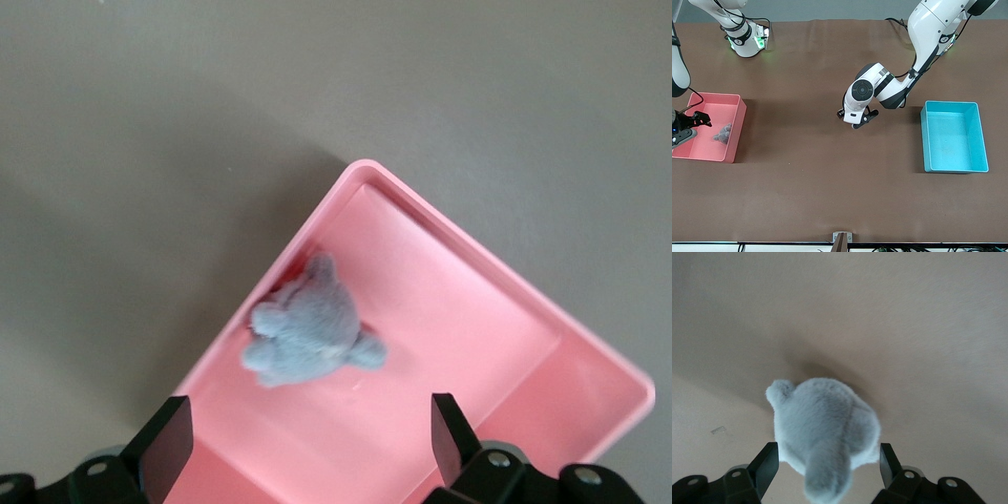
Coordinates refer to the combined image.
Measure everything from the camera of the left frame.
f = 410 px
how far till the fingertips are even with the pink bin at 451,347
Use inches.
That'd be 7 in.
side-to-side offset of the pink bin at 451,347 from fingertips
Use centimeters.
From here, 11 cm right.
